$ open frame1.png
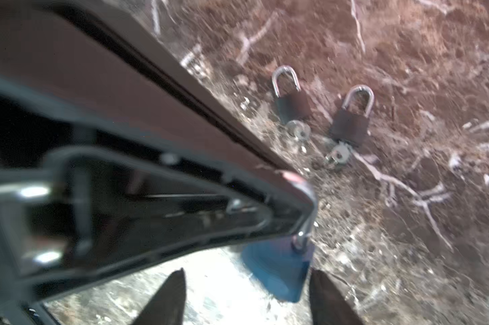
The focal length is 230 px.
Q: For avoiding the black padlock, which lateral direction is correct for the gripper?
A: left
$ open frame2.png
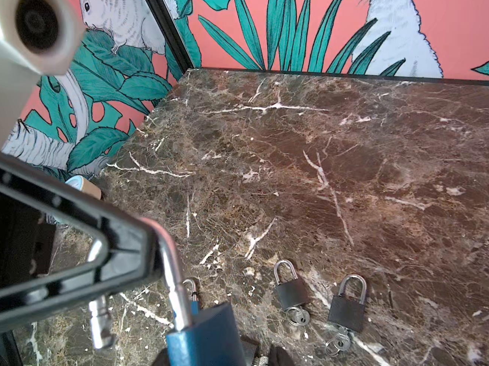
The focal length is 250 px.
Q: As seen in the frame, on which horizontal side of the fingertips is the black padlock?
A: right
